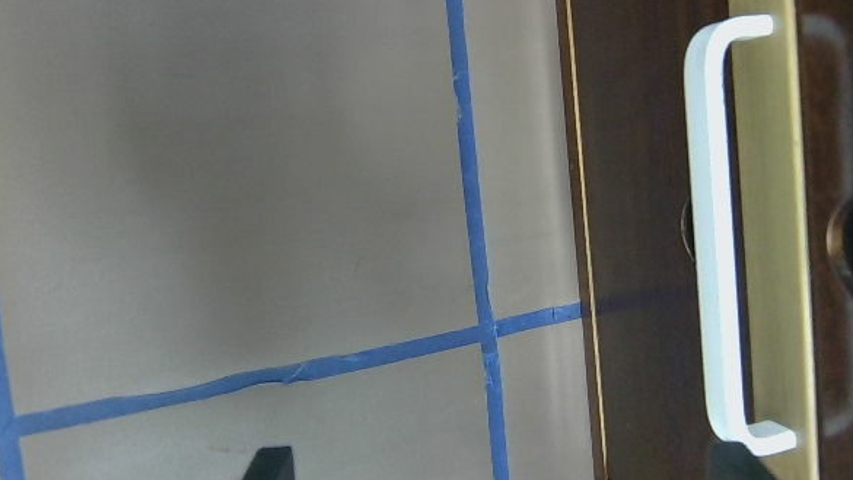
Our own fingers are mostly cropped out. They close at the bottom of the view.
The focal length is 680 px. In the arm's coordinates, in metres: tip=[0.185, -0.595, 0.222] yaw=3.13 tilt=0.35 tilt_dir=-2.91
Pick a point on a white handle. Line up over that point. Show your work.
White handle: pixel (766, 438)
Going straight down, the gripper lands at: (339, 313)
Gap right in the image: about 0.133 m
Gap up in the image: about -0.031 m
Image right, in the arm's axes = (cos(yaw), sin(yaw)) = (cos(3.13), sin(3.13)) = (-1.000, 0.012)
Image up, in the arm's axes = (-sin(yaw), cos(yaw)) = (-0.012, -1.000)
Move = gap right * image right + gap up * image up = 0.133 * (-1.000, 0.012) + (-0.031) * (-0.012, -1.000) = (-0.133, 0.033) m
Goal = tip + move = (0.185, -0.595) + (-0.133, 0.033) = (0.052, -0.562) m
Distance to move = sqrt((-0.133)^2 + 0.033^2) = 0.137 m
Already lined up (within 0.02 m)? 0.137 >= 0.02, so no
